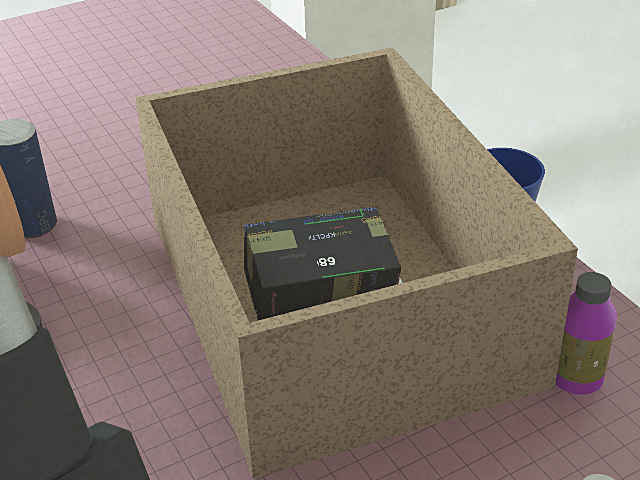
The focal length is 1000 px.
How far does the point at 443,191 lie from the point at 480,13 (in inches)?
96.19

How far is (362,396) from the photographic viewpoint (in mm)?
861

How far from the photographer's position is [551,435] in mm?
905

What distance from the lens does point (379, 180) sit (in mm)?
1227

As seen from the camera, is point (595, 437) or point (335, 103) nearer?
point (595, 437)

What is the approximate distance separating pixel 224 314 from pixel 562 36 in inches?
104.52

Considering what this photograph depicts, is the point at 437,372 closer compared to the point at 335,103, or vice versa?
the point at 437,372

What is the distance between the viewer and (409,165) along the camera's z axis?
1.145 meters

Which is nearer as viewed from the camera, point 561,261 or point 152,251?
point 561,261

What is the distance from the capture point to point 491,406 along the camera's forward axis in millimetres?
933

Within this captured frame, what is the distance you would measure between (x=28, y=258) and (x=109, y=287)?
114 mm

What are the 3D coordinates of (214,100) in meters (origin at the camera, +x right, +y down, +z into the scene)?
(-0.115, -0.153, 1.090)

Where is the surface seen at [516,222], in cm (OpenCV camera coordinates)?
(18.1, -1.6, 91.7)

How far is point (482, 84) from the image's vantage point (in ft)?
9.793

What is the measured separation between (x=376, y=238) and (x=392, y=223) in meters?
0.243

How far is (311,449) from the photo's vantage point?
0.879 m

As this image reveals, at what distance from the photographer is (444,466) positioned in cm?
88.0

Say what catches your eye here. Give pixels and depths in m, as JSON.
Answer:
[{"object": "bottle", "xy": [587, 335], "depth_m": 0.897}, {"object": "can", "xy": [26, 176], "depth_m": 1.105}]
